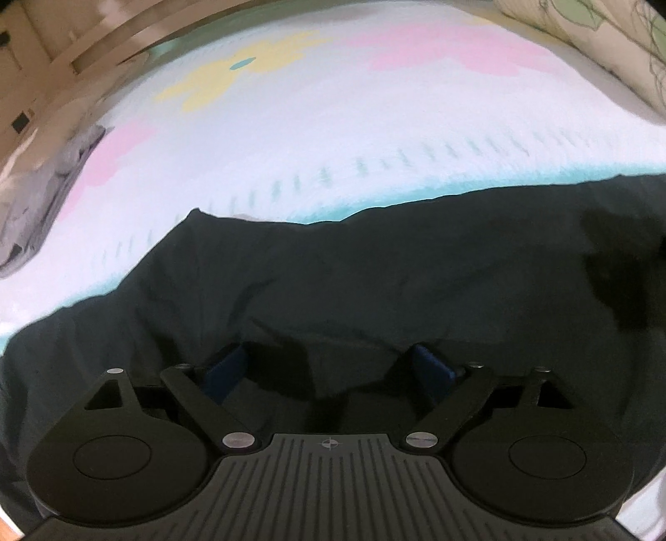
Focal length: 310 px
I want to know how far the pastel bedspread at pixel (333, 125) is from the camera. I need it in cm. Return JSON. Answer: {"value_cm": 27.6}
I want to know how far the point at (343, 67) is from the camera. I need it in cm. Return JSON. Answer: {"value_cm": 35.2}
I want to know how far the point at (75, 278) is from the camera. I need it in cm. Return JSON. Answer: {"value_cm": 25.1}
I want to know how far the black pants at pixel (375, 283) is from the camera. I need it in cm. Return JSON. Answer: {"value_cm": 14.9}
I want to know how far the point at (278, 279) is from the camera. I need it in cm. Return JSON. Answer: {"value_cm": 15.3}
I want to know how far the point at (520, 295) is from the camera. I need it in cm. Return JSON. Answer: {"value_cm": 14.7}
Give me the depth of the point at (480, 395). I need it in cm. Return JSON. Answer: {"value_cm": 7.6}
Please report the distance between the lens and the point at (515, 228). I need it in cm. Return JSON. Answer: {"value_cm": 16.4}
